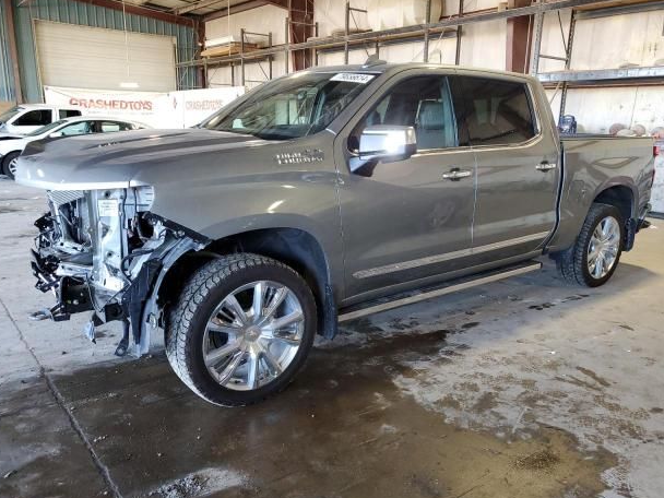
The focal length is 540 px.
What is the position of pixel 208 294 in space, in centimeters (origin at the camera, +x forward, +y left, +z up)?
(258, 59, -22)

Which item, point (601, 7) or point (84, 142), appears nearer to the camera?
point (84, 142)

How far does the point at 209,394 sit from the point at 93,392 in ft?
2.58

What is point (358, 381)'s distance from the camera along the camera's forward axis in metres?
3.17

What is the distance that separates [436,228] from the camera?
343cm

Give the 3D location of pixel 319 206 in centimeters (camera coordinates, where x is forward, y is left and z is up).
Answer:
(285, 7, 22)

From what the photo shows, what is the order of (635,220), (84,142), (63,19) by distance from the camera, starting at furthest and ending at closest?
(63,19) > (635,220) > (84,142)

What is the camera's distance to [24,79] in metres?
17.1

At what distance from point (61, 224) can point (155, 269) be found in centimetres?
86

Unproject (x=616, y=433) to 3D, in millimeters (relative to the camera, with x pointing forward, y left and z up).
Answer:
(2691, -1411, -913)

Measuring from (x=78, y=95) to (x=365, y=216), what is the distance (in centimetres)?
1691

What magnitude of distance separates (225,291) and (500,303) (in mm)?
2780

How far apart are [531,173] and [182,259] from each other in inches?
101

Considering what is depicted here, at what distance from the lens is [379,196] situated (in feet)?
10.1

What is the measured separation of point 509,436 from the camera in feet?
8.69

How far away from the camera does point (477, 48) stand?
11.2 m

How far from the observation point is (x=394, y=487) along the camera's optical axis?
2.27 metres

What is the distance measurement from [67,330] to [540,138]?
3.72 meters

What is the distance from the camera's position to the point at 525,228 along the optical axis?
4049 millimetres

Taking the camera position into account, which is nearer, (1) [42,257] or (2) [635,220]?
(1) [42,257]

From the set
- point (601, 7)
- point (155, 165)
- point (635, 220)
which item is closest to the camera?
point (155, 165)

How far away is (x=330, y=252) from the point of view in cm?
297

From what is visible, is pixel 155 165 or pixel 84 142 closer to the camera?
pixel 155 165
